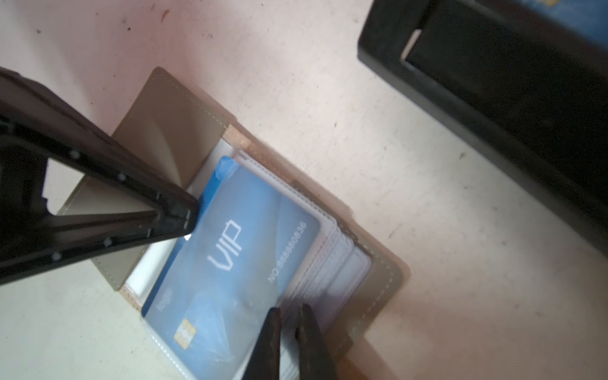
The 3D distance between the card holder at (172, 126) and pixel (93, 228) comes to 0.060 meters.
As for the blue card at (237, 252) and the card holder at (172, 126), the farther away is the card holder.
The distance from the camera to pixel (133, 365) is 0.127 meters.
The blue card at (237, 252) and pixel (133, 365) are 0.096 meters apart.
